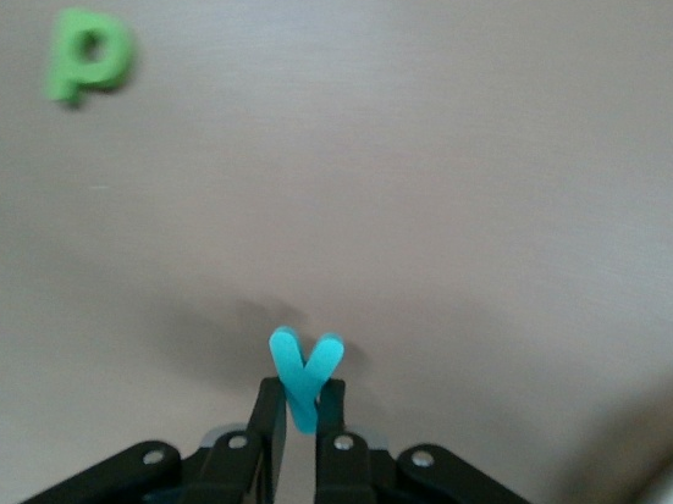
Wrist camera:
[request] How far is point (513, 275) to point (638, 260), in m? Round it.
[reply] 0.05
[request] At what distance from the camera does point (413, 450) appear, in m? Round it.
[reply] 0.11
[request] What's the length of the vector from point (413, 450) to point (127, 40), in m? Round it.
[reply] 0.16
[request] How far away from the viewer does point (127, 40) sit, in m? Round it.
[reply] 0.16
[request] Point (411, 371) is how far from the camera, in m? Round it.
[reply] 0.18
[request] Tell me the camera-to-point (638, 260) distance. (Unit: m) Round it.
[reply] 0.17
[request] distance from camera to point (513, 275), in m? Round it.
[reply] 0.18
